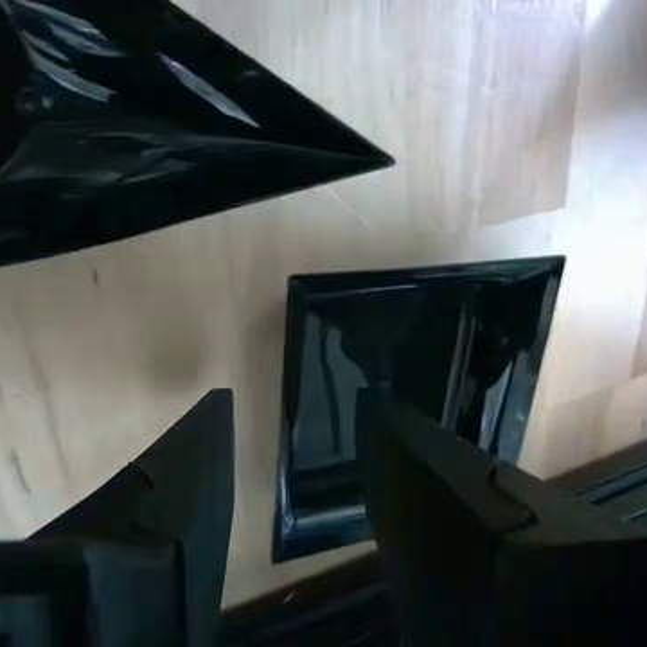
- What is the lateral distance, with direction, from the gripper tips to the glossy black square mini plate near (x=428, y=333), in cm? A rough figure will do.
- right by 3 cm
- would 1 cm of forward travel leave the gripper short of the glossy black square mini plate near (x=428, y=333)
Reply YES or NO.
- YES
